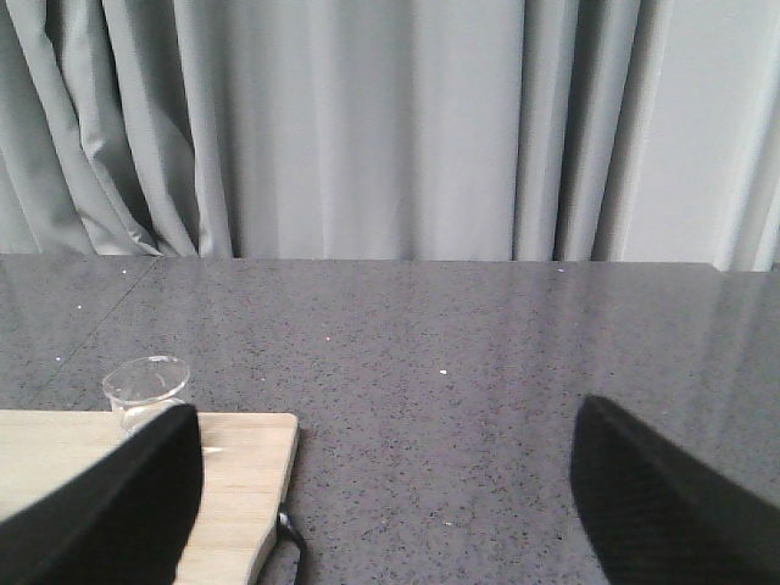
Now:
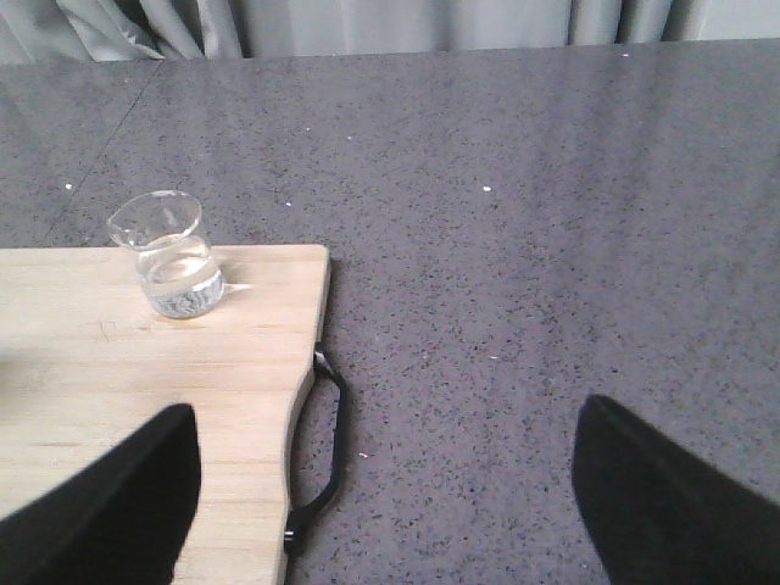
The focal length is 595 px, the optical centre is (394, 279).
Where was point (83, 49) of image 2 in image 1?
[89, 244]
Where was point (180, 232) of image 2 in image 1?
[167, 392]
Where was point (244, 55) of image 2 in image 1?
[234, 255]
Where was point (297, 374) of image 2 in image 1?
[261, 532]
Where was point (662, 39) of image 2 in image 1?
[591, 259]
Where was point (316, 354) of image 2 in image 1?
[280, 514]
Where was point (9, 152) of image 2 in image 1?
[5, 327]
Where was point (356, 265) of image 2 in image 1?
[322, 434]
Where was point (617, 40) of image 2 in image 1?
[553, 259]
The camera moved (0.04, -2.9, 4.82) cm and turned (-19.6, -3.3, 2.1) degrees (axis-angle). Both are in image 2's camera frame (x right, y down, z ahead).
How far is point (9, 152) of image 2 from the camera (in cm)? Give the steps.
Same point in image 1: (5, 327)
Lens distortion: small
With the camera's turn undone = (5, 327) rotated by (19.6, 3.3, -2.1) degrees = (41, 136)
Disparity in x = 41 - 9 = 32 px
Pixels from centre = 41 - 394 = -353 px
Depth = (focal length × move right - pixels from centre × move ahead) / disparity = (595 × 0.04 - (-353) × 4.82) / 32 = (23.8 - (-1701.46)) / 32 = 1725.26 / 32 = 53.9 cm
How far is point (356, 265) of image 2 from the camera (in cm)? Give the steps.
Same point in image 1: (322, 434)
Lens distortion: small
With the camera's turn undone = (322, 434) rotated by (19.6, 3.3, -2.1) degrees = (360, 229)
Disparity in y = 229 - 265 = -36 px
Pixels from centre = 229 - 279 = -50 px
Depth = (focal length × move down - pixels from centre × move ahead) / disparity = (595 × (-2.9) - (-50) × 4.82) / (-36) = (-1725.5 - (-241)) / (-36) = -1484.5 / (-36) = 41.2 cm
